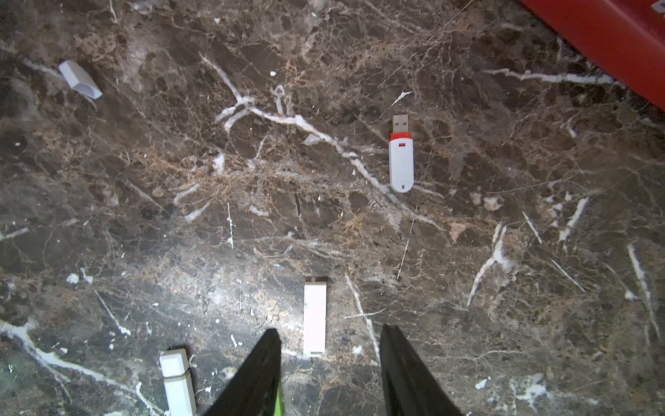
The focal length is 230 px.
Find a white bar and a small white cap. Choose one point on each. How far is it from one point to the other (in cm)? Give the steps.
White bar: at (315, 288), depth ≈ 18.6 cm
Small white cap: at (174, 363), depth ≈ 18.7 cm
Difference across the image ≈ 12.7 cm
Depth difference = 18.7 - 18.6 = 0.1 cm
Straight-line distance = sqrt(difference across the image^2 + depth difference^2) = sqrt(12.7^2 + 0.1^2) = 12.7 cm
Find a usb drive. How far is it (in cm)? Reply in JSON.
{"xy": [400, 146], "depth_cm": 17.9}
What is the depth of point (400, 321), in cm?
19.7
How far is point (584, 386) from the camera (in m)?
0.206
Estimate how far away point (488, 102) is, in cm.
18.6
